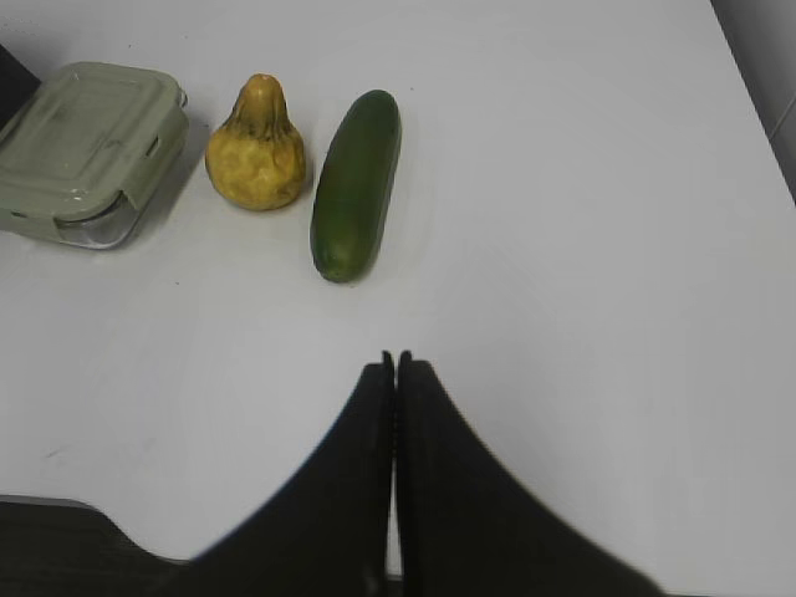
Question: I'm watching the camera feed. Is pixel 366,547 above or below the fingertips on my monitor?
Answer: Below.

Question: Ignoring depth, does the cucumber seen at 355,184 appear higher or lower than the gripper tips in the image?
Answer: Higher.

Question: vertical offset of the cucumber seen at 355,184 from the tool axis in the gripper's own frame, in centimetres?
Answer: Down by 4.0 centimetres.

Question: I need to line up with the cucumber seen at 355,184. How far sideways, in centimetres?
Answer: Left by 2.1 centimetres.

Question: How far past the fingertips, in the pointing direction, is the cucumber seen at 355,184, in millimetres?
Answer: 297 millimetres.

